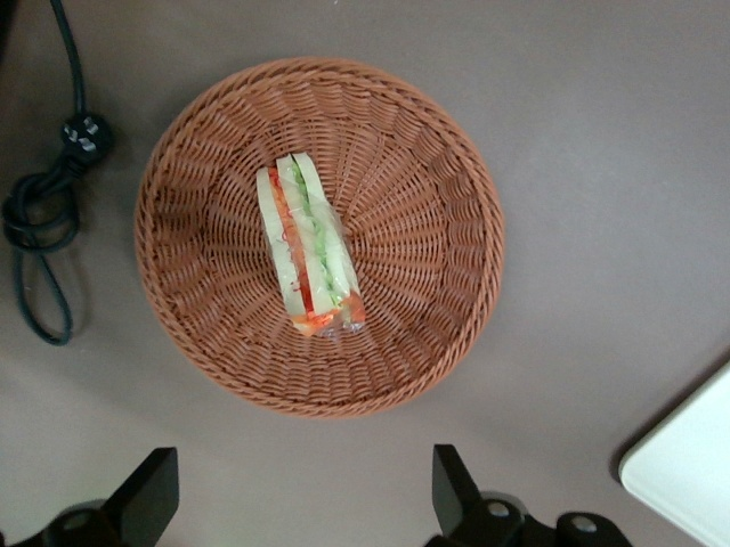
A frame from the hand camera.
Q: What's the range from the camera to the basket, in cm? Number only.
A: 34.2
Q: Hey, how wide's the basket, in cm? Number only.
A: 29.1
